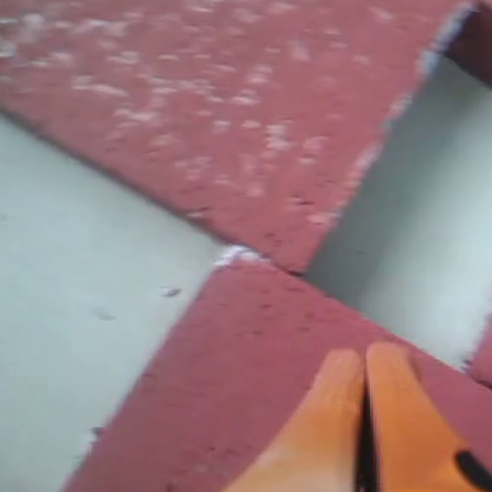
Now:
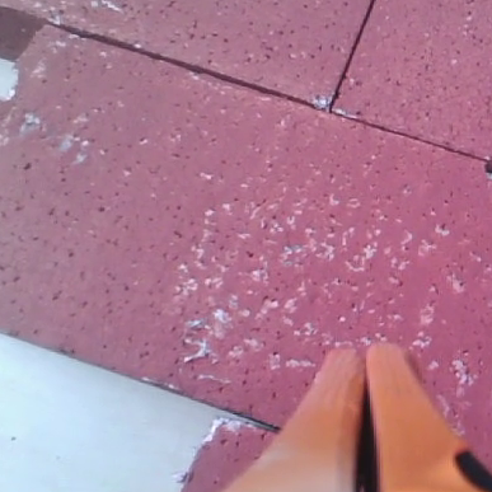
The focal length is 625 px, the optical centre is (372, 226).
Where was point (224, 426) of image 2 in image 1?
[238, 255]
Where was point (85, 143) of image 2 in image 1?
out of view
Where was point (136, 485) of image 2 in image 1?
[124, 288]
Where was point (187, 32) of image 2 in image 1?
out of view
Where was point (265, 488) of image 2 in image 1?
on the gripper
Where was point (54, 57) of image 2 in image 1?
out of view
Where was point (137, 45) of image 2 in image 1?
out of view
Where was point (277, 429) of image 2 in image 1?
[287, 269]
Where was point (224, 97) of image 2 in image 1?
out of view
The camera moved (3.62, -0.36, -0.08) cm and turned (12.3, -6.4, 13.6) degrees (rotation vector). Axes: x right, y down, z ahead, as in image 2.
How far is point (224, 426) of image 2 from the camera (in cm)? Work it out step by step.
Same point in image 1: (238, 255)
Lens distortion: small
Corrected for the turn = (238, 255) rotated by (-12.3, 6.4, -13.6) degrees = (332, 414)
Parallax in x = 332 - 224 = 108 px
Pixels from centre = 332 - 372 = -40 px
Depth = (focal length * move right - pixels from centre * move ahead) / parallax = (625 * 3.62 - (-40) * (-0.08)) / 108 = (2262.5 - 3.2) / 108 = 2259.3 / 108 = 20.9 cm
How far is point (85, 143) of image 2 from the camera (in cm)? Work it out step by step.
Same point in image 1: out of view, so can't triangulate
Depth: about 24.4 cm
